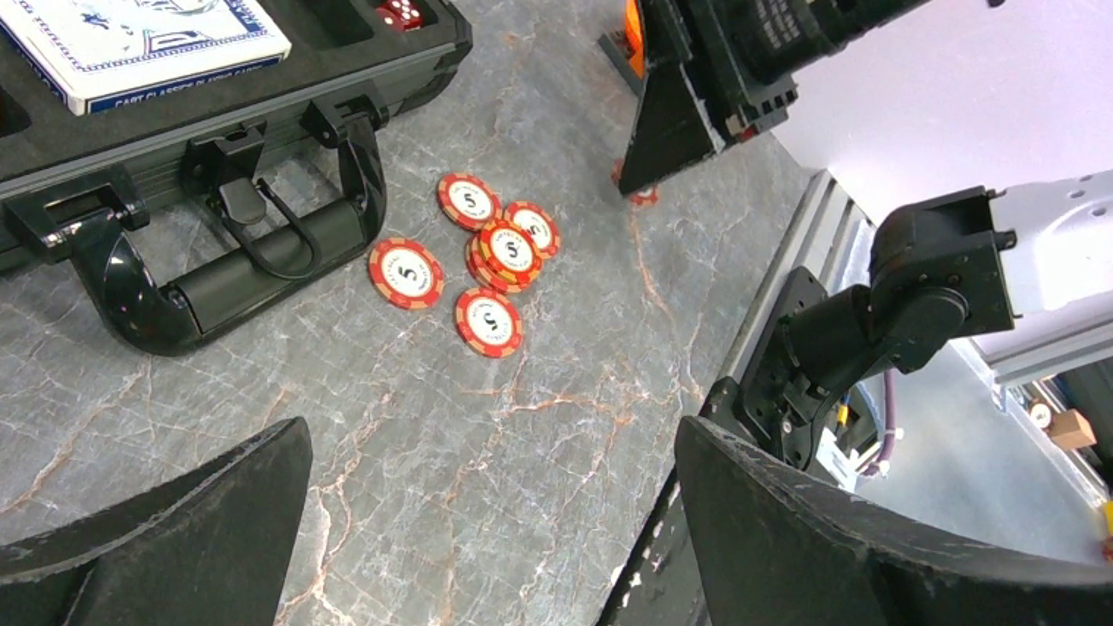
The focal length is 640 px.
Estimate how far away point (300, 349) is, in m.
0.271
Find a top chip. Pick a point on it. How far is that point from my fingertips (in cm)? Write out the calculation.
Where the fingertips would meet: at (492, 434), depth ≈ 14.9 cm
Top chip: at (466, 197), depth ≈ 35.6 cm
Forward = object depth - fingertip depth = 35.6 - 14.9 = 20.7 cm
Right of the fingertips ≈ -1.7 cm
Down from the fingertips ≈ -10.7 cm
Total distance = sqrt(forward^2 + right^2 + down^2) = sqrt(20.7^2 + (-1.7)^2 + (-10.7)^2) = 23.4 cm
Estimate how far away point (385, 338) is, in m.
0.296
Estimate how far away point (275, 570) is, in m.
0.124
